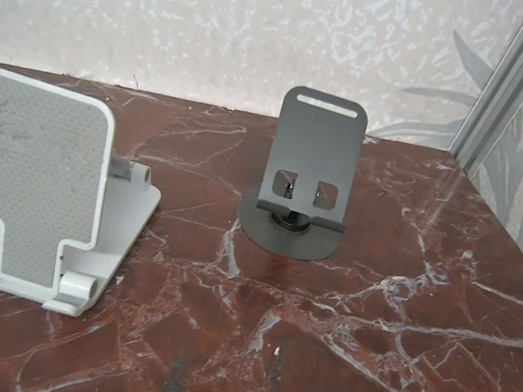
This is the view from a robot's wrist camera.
How much is the width of the slotted grey stand seen at (318, 154)? Report lengths in centimetres.
about 5.8 centimetres
what is distance of the white stand seen at (45, 182) to the camera
Report lengths in centimetres.
about 17.9 centimetres
How long would a straight line from the slotted grey stand seen at (318, 154) to the white stand seen at (45, 182) be? Report lengths in centimetres.
about 15.9 centimetres
